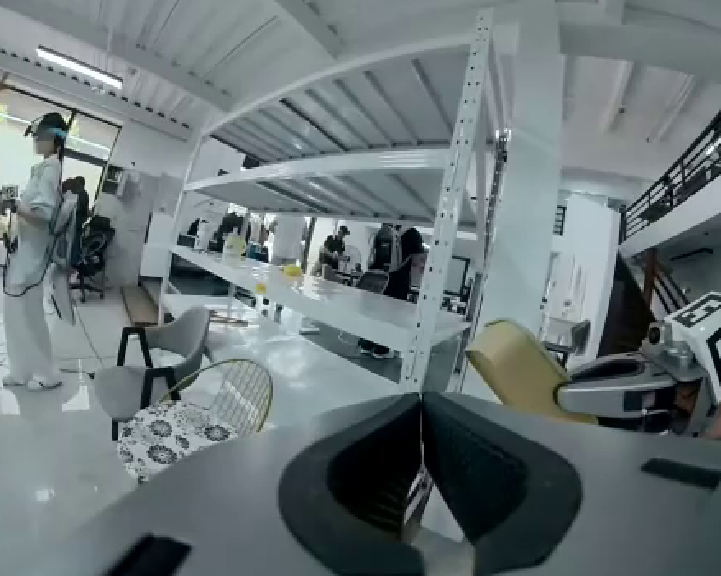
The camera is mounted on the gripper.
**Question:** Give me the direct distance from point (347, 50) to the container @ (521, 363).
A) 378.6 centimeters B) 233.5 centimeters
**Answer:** B

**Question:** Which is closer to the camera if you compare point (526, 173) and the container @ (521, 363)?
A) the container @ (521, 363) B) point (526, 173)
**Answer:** A

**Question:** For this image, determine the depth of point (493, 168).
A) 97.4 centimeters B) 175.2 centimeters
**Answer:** A

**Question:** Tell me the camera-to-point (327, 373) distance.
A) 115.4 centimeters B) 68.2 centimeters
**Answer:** A

